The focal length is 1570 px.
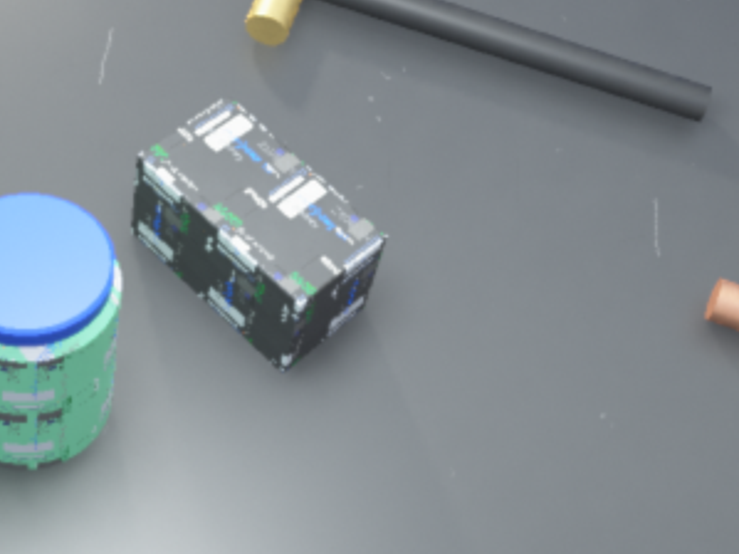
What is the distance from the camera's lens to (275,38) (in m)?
1.00

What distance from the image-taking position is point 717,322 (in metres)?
0.94

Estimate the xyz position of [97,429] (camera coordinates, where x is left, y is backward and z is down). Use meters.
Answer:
(0.138, -0.830, 0.077)

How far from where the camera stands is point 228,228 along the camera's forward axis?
2.740 feet

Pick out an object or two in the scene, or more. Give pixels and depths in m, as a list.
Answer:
- hammer (446,21): 1.011 m
- jar (28,330): 0.715 m
- box (255,233): 0.836 m

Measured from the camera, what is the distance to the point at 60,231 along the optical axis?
0.74 meters

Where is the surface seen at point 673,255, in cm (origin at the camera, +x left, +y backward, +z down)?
(-19.0, -96.8, -1.3)

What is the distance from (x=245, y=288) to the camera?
33.47 inches

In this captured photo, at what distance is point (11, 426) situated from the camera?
0.78 metres

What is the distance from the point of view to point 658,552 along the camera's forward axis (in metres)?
0.86

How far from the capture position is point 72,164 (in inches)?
36.65
